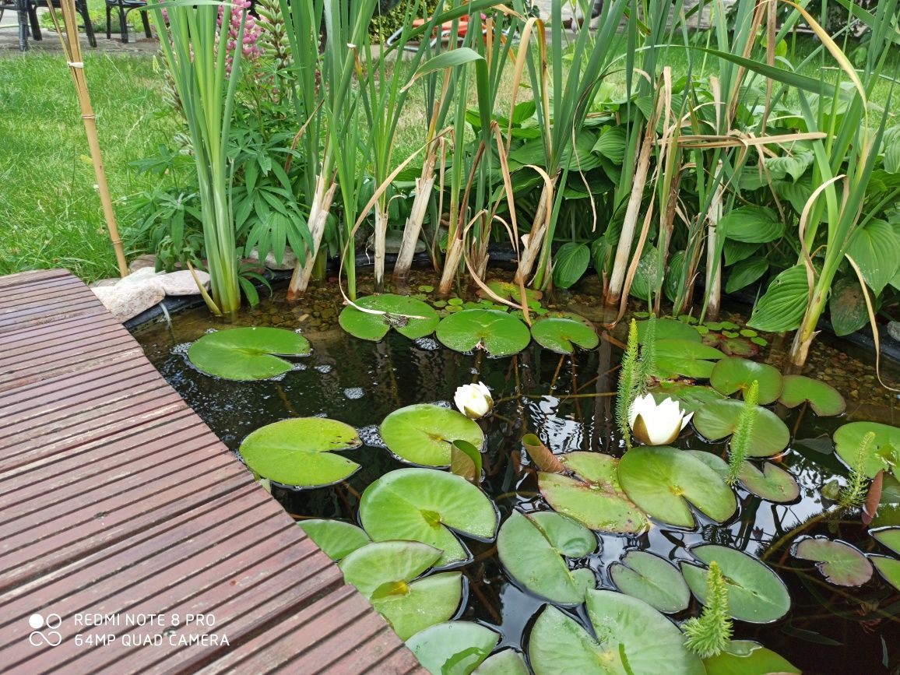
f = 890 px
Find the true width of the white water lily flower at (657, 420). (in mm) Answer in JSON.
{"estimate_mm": 109}
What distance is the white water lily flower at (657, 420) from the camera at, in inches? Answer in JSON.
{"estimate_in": 62.7}
